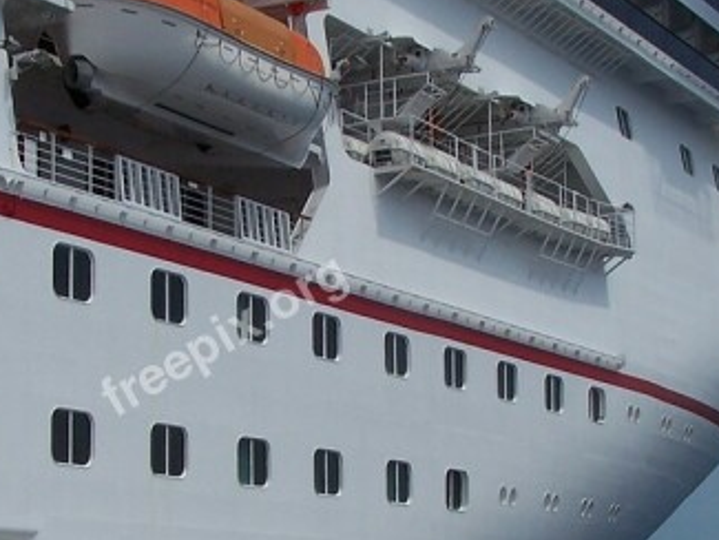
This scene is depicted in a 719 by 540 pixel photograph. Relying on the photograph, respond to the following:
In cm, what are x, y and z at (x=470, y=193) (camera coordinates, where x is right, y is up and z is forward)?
(134, 92, 2109)

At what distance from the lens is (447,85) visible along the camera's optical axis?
868 inches

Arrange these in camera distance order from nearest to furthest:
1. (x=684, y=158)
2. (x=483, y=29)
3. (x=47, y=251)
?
(x=47, y=251), (x=483, y=29), (x=684, y=158)

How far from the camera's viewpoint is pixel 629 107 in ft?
87.9

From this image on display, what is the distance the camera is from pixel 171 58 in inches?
653

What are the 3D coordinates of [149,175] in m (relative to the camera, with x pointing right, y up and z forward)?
(-2.07, 0.92, 16.86)

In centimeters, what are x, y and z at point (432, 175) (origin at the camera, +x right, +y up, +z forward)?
(86, 110, 2049)

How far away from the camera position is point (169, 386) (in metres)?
16.2

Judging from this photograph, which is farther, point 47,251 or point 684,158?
point 684,158

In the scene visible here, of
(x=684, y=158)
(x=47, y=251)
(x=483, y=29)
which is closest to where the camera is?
(x=47, y=251)

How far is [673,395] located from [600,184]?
339 cm

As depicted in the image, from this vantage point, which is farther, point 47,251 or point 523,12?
point 523,12

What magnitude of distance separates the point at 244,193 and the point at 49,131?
161 inches

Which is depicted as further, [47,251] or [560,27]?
[560,27]

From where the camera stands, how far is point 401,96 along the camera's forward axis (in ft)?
73.4

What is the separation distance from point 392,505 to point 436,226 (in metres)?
3.83

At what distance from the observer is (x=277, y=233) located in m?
18.7

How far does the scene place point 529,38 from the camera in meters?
24.6

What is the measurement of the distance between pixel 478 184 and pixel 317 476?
5.03 m

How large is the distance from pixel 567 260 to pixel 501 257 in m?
1.63

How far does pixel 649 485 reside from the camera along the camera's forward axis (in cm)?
2512

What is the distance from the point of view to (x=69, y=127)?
706 inches

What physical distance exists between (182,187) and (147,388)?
293cm
